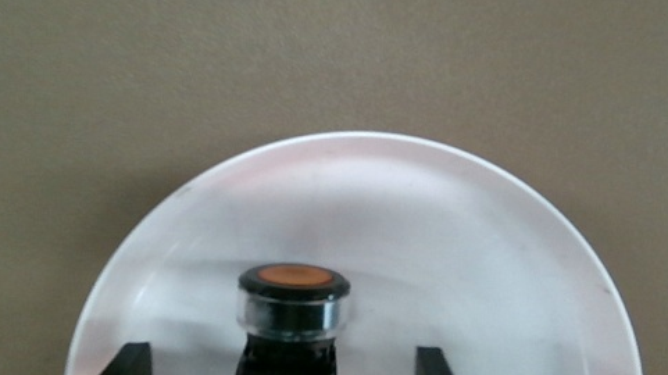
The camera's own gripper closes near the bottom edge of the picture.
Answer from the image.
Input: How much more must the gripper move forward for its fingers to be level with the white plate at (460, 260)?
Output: About 2.2 cm.
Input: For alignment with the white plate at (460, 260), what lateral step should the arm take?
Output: From here, 5.8 cm to the right.
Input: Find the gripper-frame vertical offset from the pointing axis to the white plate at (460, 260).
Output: It's 2.7 cm up.
